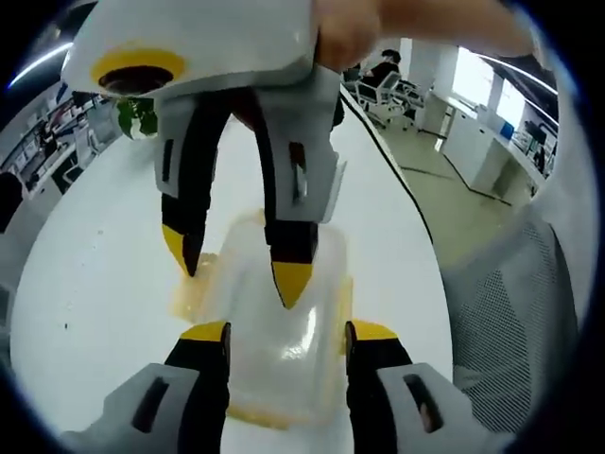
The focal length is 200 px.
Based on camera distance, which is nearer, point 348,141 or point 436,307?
point 436,307

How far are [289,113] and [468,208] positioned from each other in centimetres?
221.0

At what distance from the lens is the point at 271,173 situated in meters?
0.083

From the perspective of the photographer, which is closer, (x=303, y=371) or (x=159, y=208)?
(x=303, y=371)

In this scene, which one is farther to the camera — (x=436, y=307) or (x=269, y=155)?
(x=436, y=307)

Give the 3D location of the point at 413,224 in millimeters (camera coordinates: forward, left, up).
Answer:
(285, -185, 7)

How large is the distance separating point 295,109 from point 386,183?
335mm

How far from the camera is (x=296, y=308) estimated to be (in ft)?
0.675

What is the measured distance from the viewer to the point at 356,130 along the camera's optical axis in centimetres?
50.7

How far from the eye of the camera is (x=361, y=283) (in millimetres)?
225

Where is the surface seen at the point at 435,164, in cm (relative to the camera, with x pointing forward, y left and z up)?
(191.3, -165.2, 78.1)

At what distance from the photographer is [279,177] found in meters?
0.082

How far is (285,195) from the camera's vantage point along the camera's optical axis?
3.34 inches

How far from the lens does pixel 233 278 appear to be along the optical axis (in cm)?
22.8

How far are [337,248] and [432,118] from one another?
3131 mm

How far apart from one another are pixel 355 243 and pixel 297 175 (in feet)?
0.663

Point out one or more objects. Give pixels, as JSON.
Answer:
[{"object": "plant", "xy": [137, 113]}, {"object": "white tabletop", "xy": [85, 284]}, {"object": "mesh chair", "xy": [510, 312]}]

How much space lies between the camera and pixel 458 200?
5.024ft
